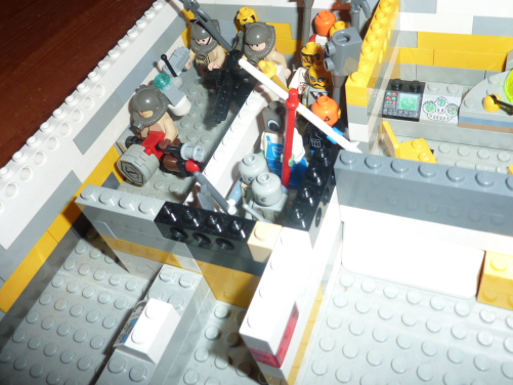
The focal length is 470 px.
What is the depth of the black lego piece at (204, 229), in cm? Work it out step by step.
Endpoints: (155, 218), (248, 238)
True size: about 2.9 cm
Size in the image = sqrt((248 - 155)^2 + (238 - 218)^2) = 95 px
Distance from the camera = focal length * true size / size in the image = 470 * 2.9 / 95 = 14.3 cm
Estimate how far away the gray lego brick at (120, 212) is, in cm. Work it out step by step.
Endpoints: (75, 200), (157, 215)
True size: about 2.8 cm
Size in the image = sqrt((157 - 75)^2 + (215 - 200)^2) = 83 px
Distance from the camera = focal length * true size / size in the image = 470 * 2.8 / 83 = 15.9 cm
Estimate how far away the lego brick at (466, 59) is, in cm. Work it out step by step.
Endpoints: (433, 56), (504, 62)
True size: about 3.4 cm
Size in the image = sqrt((504 - 433)^2 + (62 - 56)^2) = 71 px
Distance from the camera = focal length * true size / size in the image = 470 * 3.4 / 71 = 22.5 cm
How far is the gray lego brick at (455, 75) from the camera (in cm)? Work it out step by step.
Endpoints: (417, 72), (485, 78)
True size: about 3.4 cm
Size in the image = sqrt((485 - 417)^2 + (78 - 72)^2) = 68 px
Distance from the camera = focal length * true size / size in the image = 470 * 3.4 / 68 = 23.5 cm
